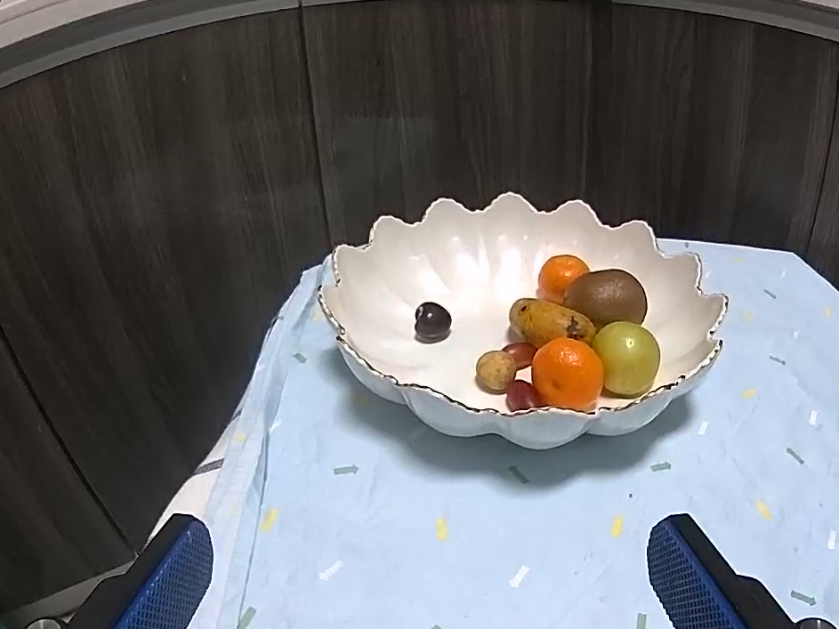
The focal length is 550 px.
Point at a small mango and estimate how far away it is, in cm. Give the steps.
Position in the image: (550, 321)
Endpoints: (509, 322), (592, 322)
Size in pixels = 592 - 509 = 83 px
True size ≈ 5.8 cm
Distance from the camera = focal length · true size / size in pixels = 550 · 5.8 / 83 = 38.4 cm
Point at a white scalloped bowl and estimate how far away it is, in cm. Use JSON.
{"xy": [401, 268], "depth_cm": 44.7}
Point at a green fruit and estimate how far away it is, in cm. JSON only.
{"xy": [625, 357], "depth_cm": 33.3}
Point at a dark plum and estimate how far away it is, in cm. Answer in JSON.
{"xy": [432, 321], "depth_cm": 40.4}
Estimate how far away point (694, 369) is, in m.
0.292
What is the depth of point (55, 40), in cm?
34.8
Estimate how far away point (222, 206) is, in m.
0.539
